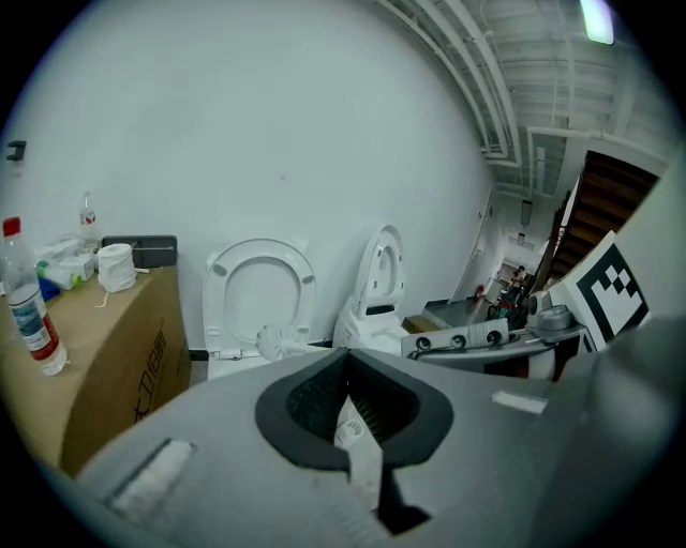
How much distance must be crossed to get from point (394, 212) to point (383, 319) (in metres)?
0.708

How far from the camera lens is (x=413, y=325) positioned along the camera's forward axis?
1.626 metres

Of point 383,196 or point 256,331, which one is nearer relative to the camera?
point 256,331

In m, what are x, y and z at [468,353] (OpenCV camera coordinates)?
(0.087, 0.058, 0.089)

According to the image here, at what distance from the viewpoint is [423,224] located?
1.248 meters

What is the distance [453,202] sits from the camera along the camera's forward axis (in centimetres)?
141.6

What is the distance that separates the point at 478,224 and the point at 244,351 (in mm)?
3032

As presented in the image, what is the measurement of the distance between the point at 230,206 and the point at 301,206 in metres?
0.308

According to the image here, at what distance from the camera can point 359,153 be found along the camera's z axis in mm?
751

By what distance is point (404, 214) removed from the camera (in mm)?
1090

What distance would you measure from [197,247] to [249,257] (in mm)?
375

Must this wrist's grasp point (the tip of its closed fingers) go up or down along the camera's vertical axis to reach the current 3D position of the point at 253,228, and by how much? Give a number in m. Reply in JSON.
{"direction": "up", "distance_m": 0.239}

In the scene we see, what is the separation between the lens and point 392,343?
3.234 ft

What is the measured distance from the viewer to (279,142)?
1.804 feet

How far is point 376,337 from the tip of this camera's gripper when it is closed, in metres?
0.952

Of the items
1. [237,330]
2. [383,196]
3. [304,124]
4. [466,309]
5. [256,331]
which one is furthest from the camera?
[466,309]

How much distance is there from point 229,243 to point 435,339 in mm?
766

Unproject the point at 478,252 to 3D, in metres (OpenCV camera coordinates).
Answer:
(2.441, -0.349, 2.449)

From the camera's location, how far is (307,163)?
64.6 centimetres

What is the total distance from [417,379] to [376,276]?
802 mm

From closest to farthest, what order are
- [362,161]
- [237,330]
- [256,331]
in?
[237,330] < [256,331] < [362,161]

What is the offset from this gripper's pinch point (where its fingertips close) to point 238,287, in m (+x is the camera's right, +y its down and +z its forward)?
(-0.319, -0.006, 0.315)

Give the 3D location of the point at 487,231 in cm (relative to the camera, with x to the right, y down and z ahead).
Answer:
(266.5, -74.0, 240.8)

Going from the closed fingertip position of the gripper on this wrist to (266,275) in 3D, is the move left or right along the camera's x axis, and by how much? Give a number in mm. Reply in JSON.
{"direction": "left", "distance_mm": 244}

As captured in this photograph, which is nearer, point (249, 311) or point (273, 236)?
point (249, 311)

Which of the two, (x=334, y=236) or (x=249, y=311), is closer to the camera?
(x=249, y=311)

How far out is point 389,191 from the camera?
37.05 inches
